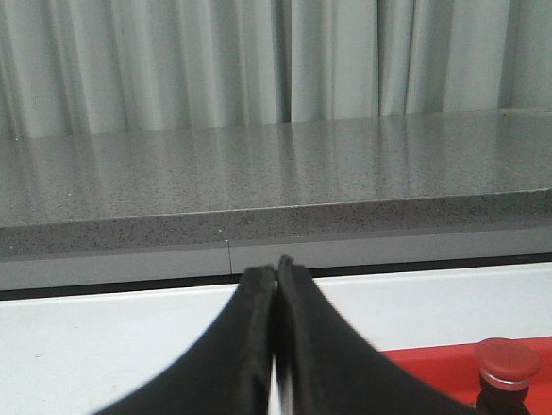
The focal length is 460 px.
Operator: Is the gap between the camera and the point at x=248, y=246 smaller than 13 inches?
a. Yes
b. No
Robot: b.
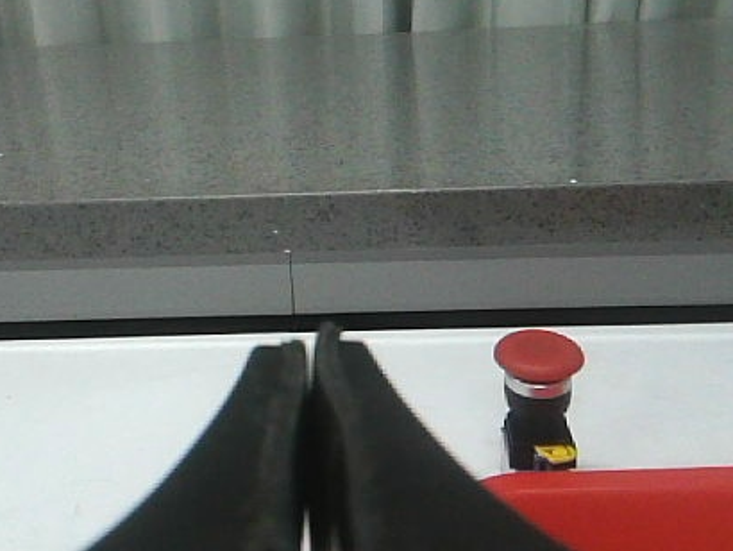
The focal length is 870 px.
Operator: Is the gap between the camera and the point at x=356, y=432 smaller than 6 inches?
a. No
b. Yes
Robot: b.
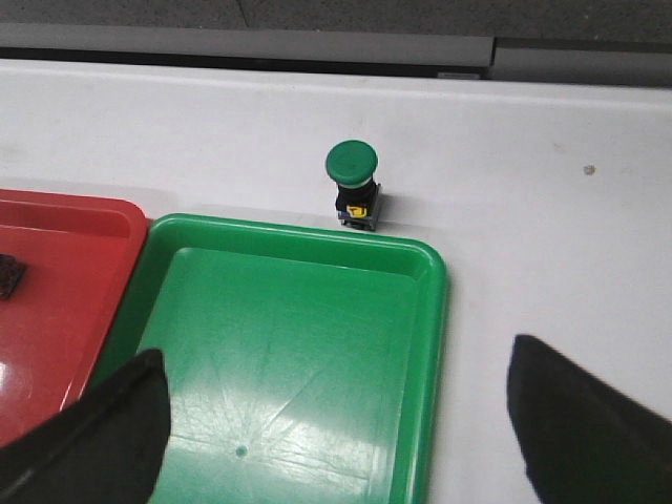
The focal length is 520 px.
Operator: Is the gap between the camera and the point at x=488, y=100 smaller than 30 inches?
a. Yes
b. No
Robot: a.
